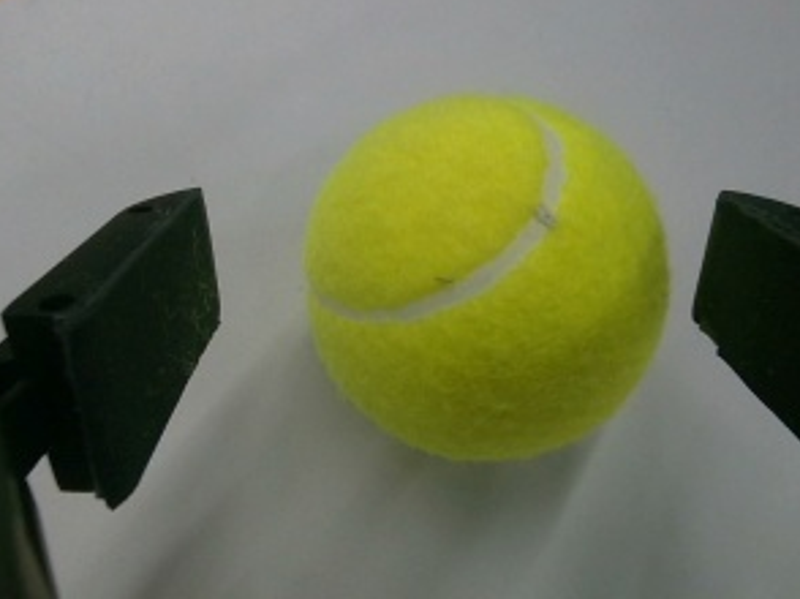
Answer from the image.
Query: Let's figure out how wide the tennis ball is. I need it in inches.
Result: 2 inches.
